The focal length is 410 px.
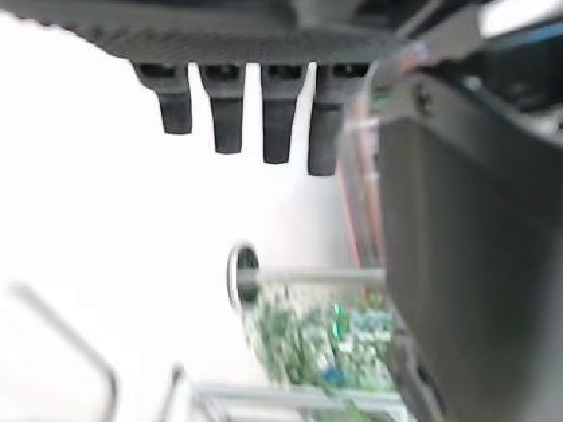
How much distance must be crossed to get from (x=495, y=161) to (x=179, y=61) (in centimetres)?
5.8

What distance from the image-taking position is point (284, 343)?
1784 mm

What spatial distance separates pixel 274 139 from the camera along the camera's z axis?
0.562 feet

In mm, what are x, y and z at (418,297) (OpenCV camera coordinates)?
(24, 15, 75)

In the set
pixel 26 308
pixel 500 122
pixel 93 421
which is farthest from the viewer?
pixel 93 421

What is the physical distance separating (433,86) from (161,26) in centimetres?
3.9

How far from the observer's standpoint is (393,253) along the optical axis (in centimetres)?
8.0

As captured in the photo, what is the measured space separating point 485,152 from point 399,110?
1.5cm

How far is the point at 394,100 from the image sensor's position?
65 mm

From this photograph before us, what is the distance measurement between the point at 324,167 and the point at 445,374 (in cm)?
10.4

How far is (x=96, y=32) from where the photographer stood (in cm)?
6.3

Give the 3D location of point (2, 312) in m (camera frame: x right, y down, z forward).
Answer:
(-0.504, 0.182, 0.712)

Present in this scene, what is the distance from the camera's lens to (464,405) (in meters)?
0.079

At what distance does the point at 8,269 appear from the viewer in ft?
2.372

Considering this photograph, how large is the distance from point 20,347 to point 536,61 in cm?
91.0

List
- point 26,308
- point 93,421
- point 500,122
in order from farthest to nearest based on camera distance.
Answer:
point 93,421 → point 26,308 → point 500,122

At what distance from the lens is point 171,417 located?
3.754 feet

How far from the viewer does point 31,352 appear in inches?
30.15

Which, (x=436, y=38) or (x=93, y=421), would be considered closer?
(x=436, y=38)

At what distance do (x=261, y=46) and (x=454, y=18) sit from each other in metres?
0.029

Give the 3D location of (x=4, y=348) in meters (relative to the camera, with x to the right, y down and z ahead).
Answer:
(-0.499, 0.248, 0.716)

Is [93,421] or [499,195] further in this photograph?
[93,421]

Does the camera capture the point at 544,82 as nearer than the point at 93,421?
Yes
